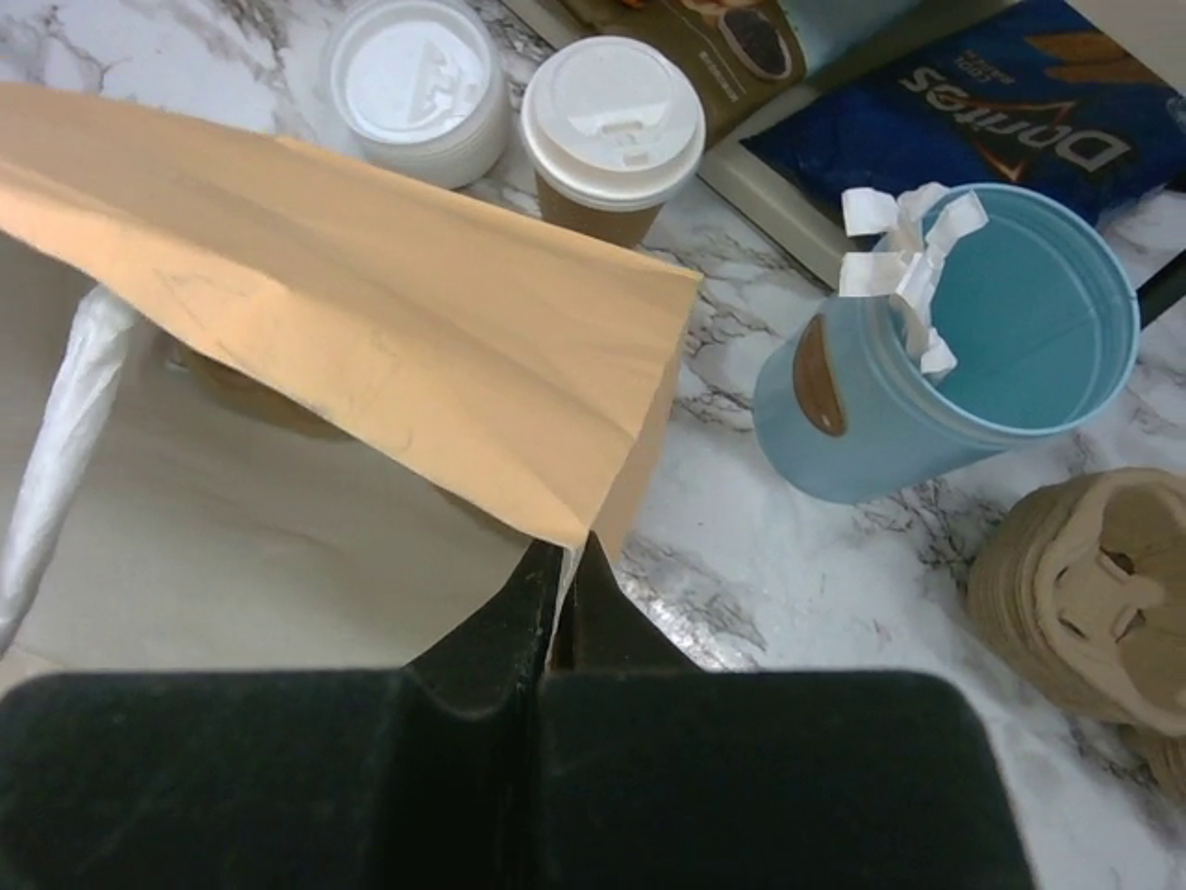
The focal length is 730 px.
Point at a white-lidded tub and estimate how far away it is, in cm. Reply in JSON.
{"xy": [416, 84], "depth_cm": 39.4}
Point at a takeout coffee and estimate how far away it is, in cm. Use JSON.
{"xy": [612, 127], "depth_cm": 34.0}
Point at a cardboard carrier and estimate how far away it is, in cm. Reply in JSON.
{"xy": [1094, 575], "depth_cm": 36.5}
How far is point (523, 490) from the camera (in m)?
0.097
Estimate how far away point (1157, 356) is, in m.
0.458
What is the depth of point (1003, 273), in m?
0.320
